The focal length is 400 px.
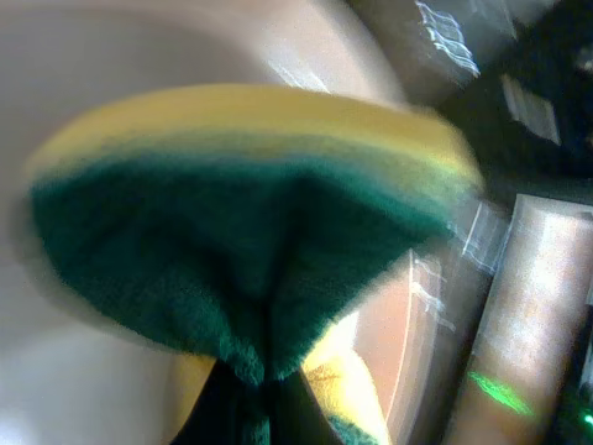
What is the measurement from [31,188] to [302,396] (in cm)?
7.0

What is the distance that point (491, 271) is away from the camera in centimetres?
25.2

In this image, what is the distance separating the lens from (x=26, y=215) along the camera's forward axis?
0.267 ft

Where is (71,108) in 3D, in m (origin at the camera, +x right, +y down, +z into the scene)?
(-0.050, -0.025, 0.085)

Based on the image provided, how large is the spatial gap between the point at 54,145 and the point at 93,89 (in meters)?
0.016

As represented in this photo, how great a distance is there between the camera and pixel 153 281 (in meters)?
0.080

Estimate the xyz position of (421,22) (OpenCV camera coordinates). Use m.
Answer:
(0.052, -0.084, 0.173)

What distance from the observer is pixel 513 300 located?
282 millimetres

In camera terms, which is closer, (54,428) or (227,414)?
(227,414)

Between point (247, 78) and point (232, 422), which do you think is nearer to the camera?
point (232, 422)

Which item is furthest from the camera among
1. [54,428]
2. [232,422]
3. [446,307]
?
[446,307]

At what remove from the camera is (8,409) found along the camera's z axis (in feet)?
0.273

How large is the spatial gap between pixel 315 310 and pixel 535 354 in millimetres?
314

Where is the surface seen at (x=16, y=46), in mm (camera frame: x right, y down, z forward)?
(-57, -36, 77)

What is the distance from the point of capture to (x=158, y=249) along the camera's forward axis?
0.079 m

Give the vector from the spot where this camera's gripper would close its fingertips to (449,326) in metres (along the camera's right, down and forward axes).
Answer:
(0.091, 0.022, 0.128)

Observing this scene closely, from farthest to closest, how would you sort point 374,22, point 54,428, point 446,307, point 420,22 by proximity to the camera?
point 446,307, point 420,22, point 374,22, point 54,428

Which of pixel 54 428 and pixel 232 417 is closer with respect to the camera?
pixel 232 417

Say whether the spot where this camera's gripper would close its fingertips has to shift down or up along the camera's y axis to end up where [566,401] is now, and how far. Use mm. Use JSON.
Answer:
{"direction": "down", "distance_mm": 111}

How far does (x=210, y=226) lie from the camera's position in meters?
0.076

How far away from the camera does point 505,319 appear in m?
0.277

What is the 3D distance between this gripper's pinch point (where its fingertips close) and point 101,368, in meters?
0.039

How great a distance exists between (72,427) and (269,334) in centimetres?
5.9

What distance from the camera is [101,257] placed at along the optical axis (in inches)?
3.20

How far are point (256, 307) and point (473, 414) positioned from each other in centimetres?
24.0

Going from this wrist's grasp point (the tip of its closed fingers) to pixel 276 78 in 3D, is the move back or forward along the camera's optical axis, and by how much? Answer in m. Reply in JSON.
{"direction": "forward", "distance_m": 0.028}

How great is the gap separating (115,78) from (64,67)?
1.1 cm
